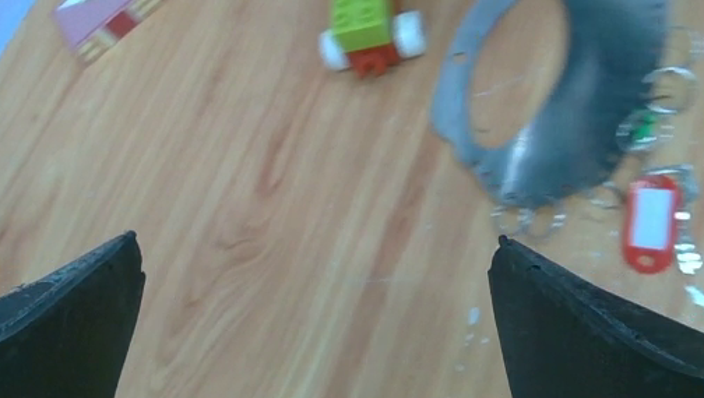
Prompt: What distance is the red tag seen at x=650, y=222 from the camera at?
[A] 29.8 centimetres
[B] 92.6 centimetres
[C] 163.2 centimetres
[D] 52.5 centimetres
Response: [A] 29.8 centimetres

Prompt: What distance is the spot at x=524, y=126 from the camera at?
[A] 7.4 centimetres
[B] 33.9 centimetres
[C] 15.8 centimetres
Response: [B] 33.9 centimetres

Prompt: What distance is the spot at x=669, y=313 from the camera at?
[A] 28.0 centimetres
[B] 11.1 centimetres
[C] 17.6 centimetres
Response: [A] 28.0 centimetres

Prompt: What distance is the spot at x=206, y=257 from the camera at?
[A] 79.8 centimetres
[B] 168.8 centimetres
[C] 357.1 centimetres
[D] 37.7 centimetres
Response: [D] 37.7 centimetres

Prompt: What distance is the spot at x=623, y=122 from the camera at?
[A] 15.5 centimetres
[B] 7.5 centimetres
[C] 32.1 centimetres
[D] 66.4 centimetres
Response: [C] 32.1 centimetres

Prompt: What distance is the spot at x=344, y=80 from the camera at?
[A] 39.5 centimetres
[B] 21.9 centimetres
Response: [A] 39.5 centimetres

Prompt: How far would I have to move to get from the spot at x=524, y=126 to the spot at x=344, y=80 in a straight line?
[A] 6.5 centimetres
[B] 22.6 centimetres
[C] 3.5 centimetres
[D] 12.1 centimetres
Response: [D] 12.1 centimetres

